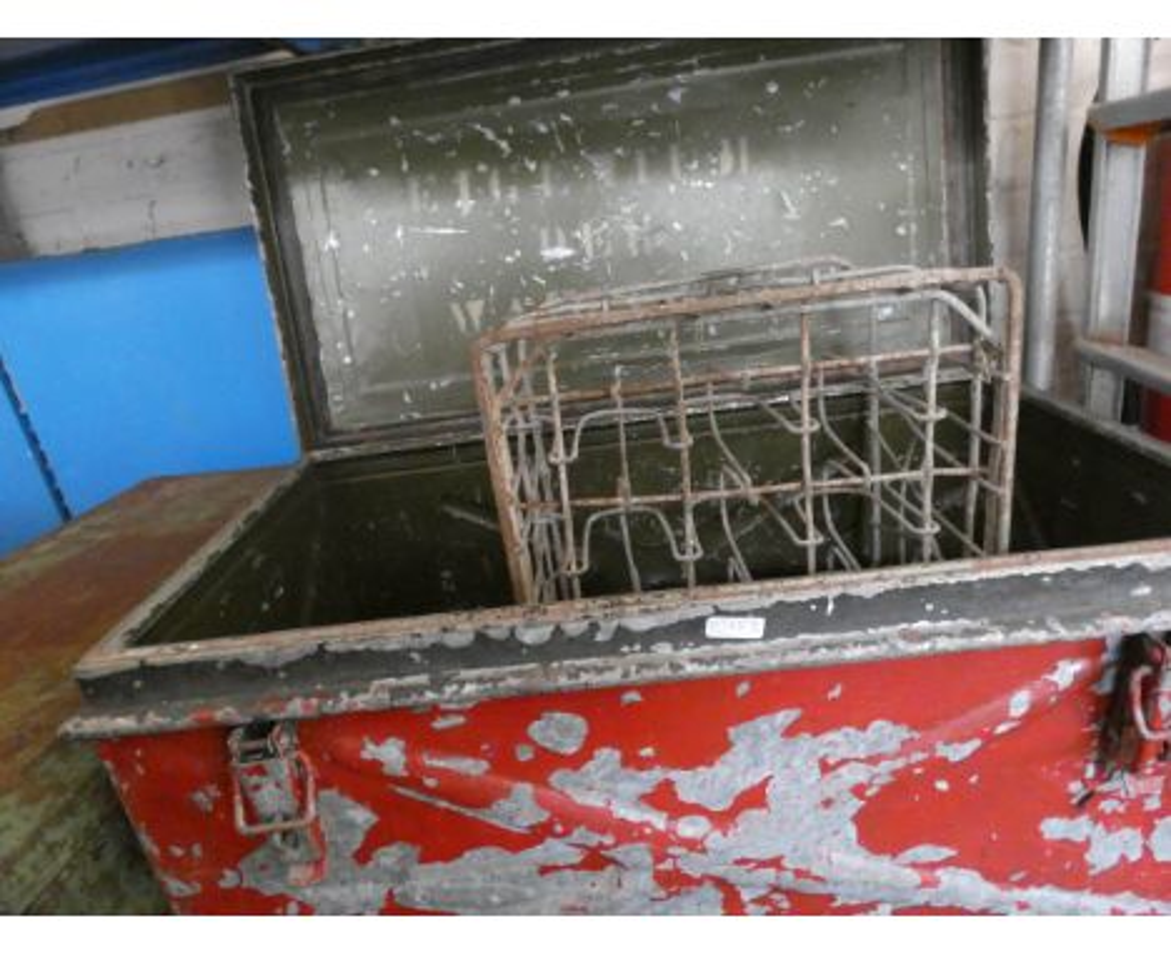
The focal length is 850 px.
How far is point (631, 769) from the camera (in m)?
0.436
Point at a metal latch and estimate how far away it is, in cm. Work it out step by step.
Location: (278, 797)
Edge pixels: (251, 724), (311, 882)
Apparent size = sqrt((311 - 251)^2 + (882 - 724)^2) = 169 px
True size ≈ 8.4 cm
Depth = focal length * true size / apparent size = 850 * 8.4 / 169 = 42.2 cm
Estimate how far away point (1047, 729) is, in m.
0.433
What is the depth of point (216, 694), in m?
0.417
